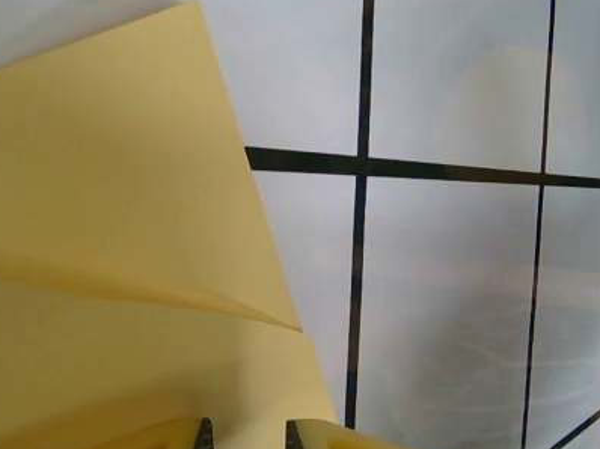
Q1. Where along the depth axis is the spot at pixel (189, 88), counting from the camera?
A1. 91mm.

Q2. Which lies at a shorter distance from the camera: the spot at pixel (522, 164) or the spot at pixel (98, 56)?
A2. The spot at pixel (98, 56).

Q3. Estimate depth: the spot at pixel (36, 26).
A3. 72mm.

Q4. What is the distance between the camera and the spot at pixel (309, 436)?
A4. 82mm.

